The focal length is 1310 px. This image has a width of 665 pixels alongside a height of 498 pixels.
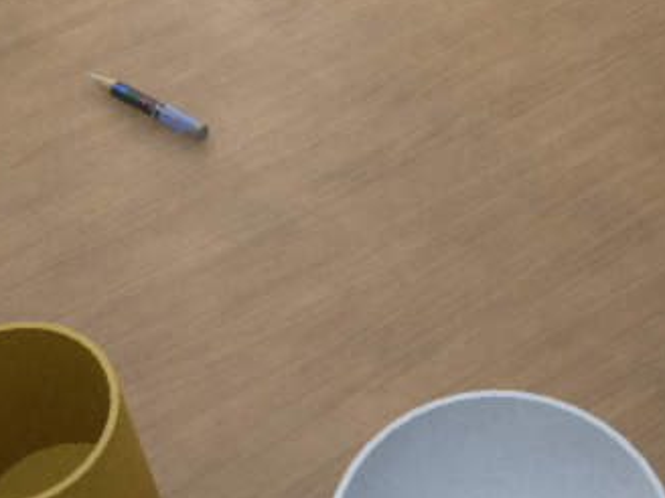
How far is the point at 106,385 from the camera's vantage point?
1.794 ft

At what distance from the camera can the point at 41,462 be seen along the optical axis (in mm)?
609

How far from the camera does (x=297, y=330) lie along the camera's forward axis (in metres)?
0.65

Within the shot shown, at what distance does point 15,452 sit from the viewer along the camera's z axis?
1.980 feet

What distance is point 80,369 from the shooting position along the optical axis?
556 millimetres
